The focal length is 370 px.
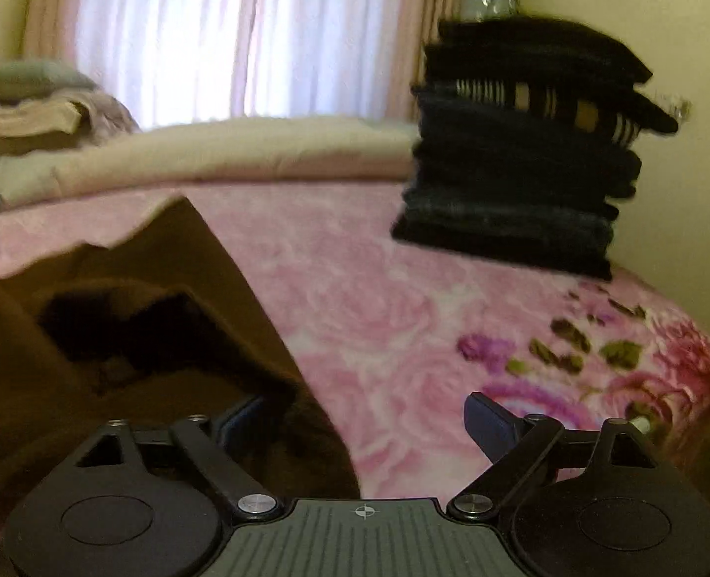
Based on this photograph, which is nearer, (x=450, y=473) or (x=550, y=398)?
(x=450, y=473)

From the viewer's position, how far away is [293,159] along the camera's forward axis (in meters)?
0.729

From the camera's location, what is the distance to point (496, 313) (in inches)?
14.33

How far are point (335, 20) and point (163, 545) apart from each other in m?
1.858

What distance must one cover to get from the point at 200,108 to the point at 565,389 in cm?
175.5

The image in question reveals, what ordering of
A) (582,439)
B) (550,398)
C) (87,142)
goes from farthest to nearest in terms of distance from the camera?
(87,142)
(550,398)
(582,439)

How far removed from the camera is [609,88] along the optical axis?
31.9cm

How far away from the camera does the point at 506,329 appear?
34.1cm

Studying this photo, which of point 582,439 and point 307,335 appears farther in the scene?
point 307,335

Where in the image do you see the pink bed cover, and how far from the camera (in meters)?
(405,322), 0.337 meters

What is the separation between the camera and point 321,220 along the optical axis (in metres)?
0.560

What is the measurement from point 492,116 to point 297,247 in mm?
296

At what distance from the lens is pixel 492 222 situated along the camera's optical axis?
1.450 ft

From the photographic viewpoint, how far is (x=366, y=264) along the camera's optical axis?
0.440 m

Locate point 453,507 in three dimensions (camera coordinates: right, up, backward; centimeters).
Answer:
(1.7, -3.8, -5.4)

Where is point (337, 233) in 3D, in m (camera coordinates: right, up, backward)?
(-0.025, 0.077, -0.519)

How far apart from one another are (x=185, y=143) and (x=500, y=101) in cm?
64.1

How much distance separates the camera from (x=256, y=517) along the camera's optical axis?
0.171ft
